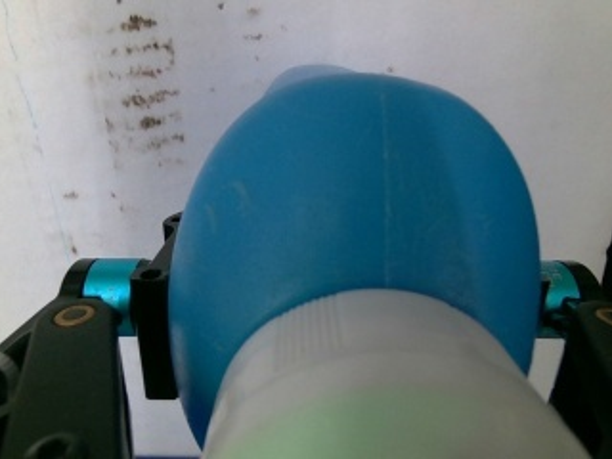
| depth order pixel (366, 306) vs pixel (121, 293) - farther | pixel (121, 293) |
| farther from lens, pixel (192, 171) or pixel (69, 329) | pixel (192, 171) |
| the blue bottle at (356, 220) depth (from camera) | 78 millimetres |
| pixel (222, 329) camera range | 79 millimetres |
